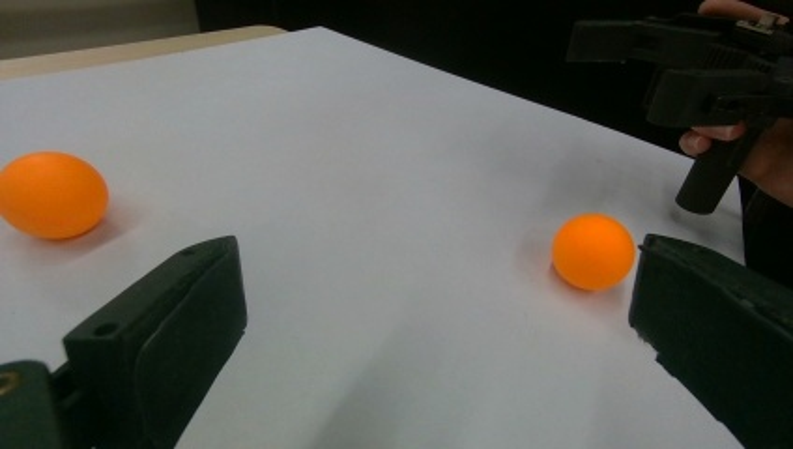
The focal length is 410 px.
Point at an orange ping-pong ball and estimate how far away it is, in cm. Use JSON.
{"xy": [53, 188], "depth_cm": 17.5}
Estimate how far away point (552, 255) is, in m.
0.220
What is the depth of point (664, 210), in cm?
30.0
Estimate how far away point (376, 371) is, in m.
0.165
